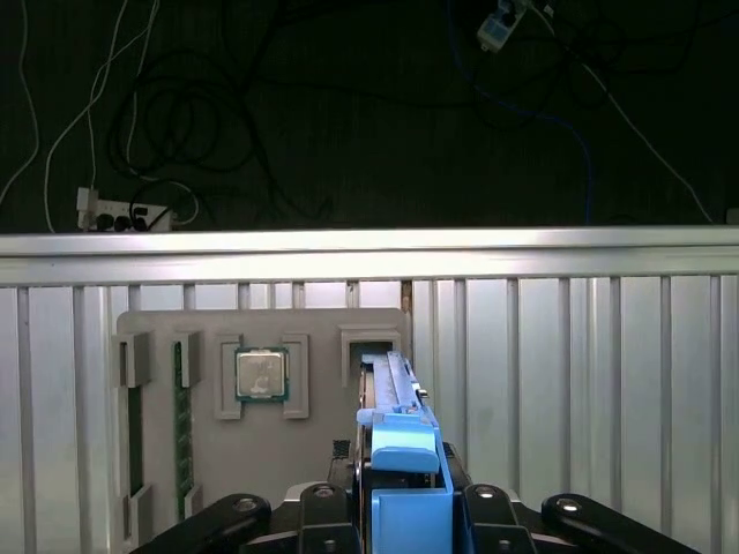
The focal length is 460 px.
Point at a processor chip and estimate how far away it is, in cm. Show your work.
Location: (260, 366)
Edges: (261, 347), (261, 401)
Apparent span = 401 - 347 = 54 px
Actual span ~ 3.7 cm
Depth = focal length * actual span / apparent span = 460 * 3.7 / 54 = 31.5 cm
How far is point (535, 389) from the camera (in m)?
0.344
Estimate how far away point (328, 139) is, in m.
1.160
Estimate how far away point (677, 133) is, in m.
1.199
